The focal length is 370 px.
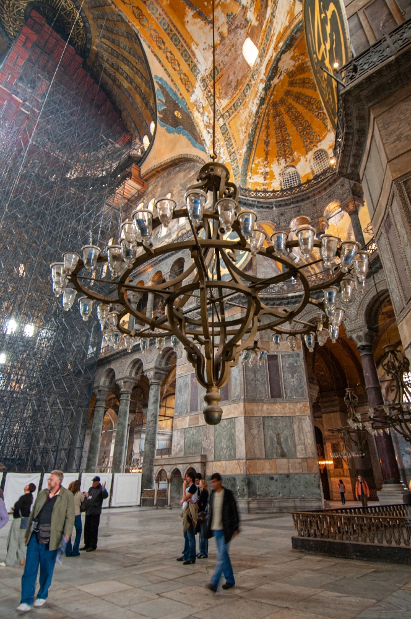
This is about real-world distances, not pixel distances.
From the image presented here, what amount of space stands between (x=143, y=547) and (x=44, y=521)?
2962 millimetres

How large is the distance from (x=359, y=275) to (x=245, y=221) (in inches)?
52.0

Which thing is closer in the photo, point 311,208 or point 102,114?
point 311,208

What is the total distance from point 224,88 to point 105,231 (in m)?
9.26

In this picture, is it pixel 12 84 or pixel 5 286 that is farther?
pixel 12 84

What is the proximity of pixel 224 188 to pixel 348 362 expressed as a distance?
1415 cm

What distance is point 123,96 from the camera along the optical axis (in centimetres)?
2114

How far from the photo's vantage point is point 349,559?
413 cm

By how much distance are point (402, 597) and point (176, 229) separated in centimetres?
1480

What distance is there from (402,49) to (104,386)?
53.5 feet

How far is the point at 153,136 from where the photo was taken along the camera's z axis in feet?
59.0

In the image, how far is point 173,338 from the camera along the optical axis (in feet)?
18.1

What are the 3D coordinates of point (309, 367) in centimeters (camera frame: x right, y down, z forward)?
(411, 231, 1463)

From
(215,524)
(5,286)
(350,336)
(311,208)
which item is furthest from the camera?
(5,286)

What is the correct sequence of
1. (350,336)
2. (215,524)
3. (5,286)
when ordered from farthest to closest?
(5,286) → (350,336) → (215,524)

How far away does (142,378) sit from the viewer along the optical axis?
2080 cm

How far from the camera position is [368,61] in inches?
207

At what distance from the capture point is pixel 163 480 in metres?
12.6

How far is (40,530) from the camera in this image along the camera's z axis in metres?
2.76

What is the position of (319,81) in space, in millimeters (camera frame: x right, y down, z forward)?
(2263, -4545, 7398)

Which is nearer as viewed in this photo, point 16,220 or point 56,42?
point 16,220

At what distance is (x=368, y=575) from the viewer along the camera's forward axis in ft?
11.2

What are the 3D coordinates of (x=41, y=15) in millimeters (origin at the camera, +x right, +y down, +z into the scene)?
(-8687, -15557, 19625)
